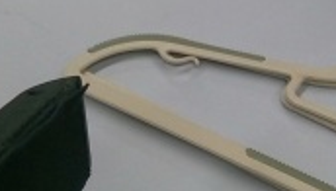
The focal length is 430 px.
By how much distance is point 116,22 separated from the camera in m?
0.333

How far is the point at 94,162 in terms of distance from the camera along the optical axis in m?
0.246

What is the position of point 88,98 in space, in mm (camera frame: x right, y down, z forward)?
(-49, 1, 280)

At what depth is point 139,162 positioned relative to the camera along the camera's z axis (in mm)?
243

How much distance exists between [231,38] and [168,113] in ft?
0.284

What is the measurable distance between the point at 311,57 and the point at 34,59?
194mm

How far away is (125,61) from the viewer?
0.302m

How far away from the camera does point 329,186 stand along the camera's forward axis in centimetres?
21.6

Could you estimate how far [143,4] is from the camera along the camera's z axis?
13.65 inches

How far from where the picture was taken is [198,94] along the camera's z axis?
0.900ft

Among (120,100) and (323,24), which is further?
(323,24)

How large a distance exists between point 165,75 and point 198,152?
0.221 ft

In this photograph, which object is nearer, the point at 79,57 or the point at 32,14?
the point at 79,57

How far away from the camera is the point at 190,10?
1.108 ft

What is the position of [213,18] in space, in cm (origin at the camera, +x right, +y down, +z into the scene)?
(3.7, -6.1, 32.9)

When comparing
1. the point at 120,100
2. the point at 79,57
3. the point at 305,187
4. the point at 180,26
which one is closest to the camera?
the point at 305,187

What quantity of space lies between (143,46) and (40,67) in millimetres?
71

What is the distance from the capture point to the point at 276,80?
278 mm

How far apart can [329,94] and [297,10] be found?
9.4 centimetres

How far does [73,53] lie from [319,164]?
18.4 cm

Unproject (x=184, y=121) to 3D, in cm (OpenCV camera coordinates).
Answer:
(1.1, 1.6, 25.6)

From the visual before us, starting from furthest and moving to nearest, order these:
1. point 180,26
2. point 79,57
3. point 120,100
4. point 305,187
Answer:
point 180,26 > point 79,57 > point 120,100 > point 305,187

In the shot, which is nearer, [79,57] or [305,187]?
[305,187]
